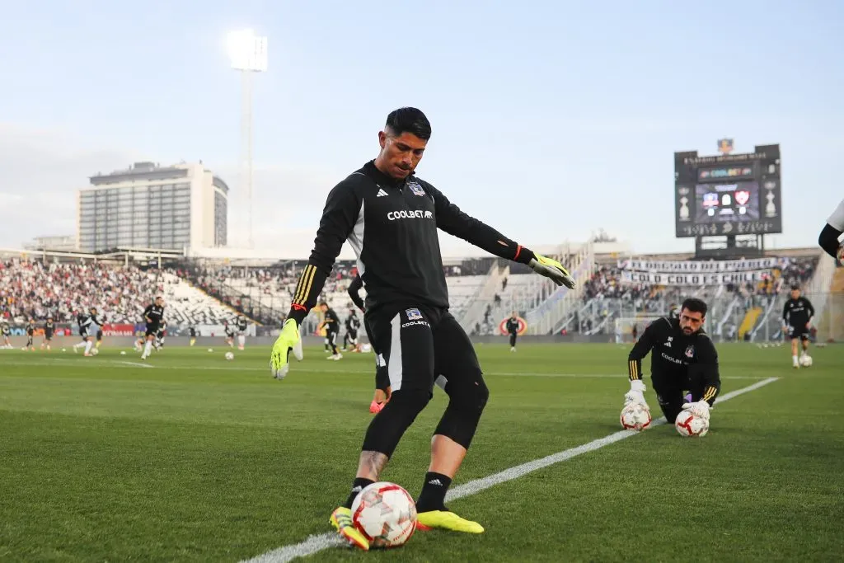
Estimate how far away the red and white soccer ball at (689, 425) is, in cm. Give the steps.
Opposite edges: (674, 423), (709, 423)
Actual size ≈ 29.8 cm
Size in the image = 709 − 674 = 35 px
Focal length ≈ 880 px
Distance from the camera = focal length × actual size ÷ size in the image = 880 × 29.8 ÷ 35 = 749.3 cm
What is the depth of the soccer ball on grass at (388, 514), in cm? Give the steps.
Opposite edges: (384, 481), (384, 548)
Actual size ≈ 27.9 cm
Size in the image = 548 − 481 = 67 px
Distance from the camera = focal length × actual size ÷ size in the image = 880 × 27.9 ÷ 67 = 366.4 cm
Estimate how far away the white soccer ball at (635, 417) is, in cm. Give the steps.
Opposite edges: (620, 416), (651, 416)
Actual size ≈ 28.8 cm
Size in the image = 651 − 620 = 31 px
Distance from the camera = focal length × actual size ÷ size in the image = 880 × 28.8 ÷ 31 = 817.5 cm
